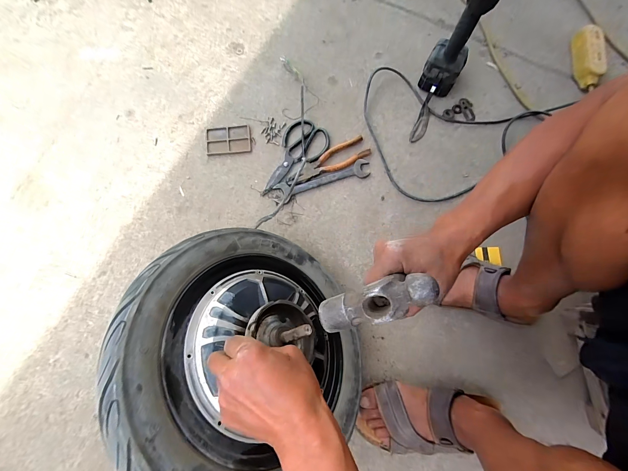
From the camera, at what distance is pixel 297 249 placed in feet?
1.605

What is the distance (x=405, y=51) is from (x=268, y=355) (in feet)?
2.335

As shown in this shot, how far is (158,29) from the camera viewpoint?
0.662 metres

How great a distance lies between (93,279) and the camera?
0.543 m

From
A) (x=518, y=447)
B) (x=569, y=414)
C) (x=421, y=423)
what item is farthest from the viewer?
(x=569, y=414)

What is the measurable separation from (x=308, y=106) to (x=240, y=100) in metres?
0.156

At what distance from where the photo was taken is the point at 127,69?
64.5 centimetres

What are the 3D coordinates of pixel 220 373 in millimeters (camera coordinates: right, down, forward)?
(-89, 132, 268)

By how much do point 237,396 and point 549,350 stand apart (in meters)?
0.585

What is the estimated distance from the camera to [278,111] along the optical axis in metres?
0.640

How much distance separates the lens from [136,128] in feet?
2.019

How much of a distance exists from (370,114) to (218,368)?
23.32 inches

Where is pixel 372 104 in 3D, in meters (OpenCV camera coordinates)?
(0.134, -0.300, 0.644)

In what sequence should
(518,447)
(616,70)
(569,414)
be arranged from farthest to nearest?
1. (616,70)
2. (569,414)
3. (518,447)

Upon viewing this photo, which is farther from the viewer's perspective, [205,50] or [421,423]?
[205,50]

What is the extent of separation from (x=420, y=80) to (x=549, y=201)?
0.468 m

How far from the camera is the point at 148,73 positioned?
643 mm

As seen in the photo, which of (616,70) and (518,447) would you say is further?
(616,70)

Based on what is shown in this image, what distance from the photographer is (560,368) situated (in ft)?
1.693

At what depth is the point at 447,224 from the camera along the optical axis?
13.05 inches

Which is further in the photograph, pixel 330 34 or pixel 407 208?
pixel 330 34

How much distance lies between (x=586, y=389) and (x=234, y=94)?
90.9 centimetres

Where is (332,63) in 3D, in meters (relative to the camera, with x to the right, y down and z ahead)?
(0.043, -0.397, 0.649)
